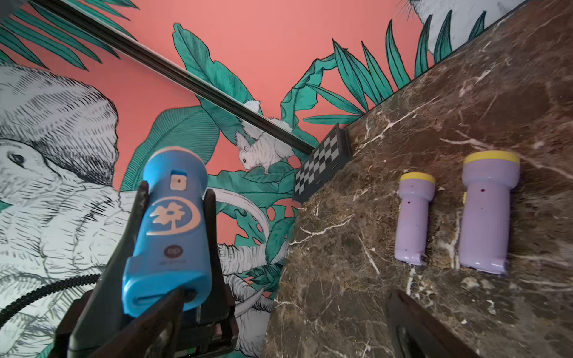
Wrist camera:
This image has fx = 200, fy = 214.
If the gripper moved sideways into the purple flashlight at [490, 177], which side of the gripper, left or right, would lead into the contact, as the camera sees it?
Right.
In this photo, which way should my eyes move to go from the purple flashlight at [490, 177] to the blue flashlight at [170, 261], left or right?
Left.
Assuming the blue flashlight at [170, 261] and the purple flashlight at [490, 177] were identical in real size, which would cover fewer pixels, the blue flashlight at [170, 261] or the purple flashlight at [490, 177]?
The purple flashlight.
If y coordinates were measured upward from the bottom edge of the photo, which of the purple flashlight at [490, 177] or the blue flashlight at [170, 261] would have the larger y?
The purple flashlight.
